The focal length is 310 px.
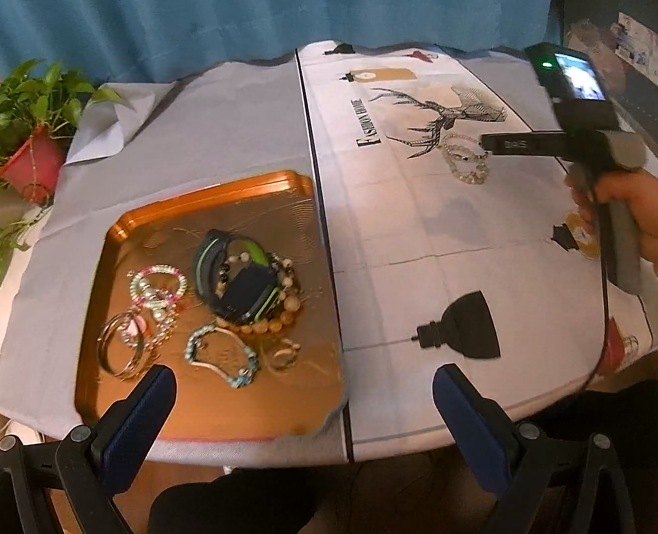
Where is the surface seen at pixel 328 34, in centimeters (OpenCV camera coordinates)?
(1.0, -48.9, 50.8)

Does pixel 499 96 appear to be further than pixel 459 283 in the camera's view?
Yes

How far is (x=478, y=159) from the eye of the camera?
0.31m

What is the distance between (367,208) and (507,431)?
0.785 ft

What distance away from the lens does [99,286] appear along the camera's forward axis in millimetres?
262

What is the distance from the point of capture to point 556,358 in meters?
0.18

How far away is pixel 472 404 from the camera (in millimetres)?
79

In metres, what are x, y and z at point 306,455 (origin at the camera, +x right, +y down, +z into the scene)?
(-0.013, 0.125, 0.176)

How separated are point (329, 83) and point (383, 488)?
2.700 feet

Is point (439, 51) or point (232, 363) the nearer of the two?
point (232, 363)

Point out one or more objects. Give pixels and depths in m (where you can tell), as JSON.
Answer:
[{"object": "grey cloth", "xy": [217, 128], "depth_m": 0.408}, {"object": "red pot", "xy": [30, 165]}, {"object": "green potted plant", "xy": [8, 128]}]

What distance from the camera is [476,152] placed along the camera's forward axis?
315 millimetres

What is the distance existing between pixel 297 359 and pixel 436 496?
629 millimetres

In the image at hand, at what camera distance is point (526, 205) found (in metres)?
0.27

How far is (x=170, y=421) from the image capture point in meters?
0.19

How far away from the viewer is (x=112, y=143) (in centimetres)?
42.9

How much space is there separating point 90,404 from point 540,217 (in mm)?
476

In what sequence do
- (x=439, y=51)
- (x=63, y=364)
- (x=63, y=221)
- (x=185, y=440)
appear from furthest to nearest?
(x=439, y=51), (x=63, y=221), (x=63, y=364), (x=185, y=440)
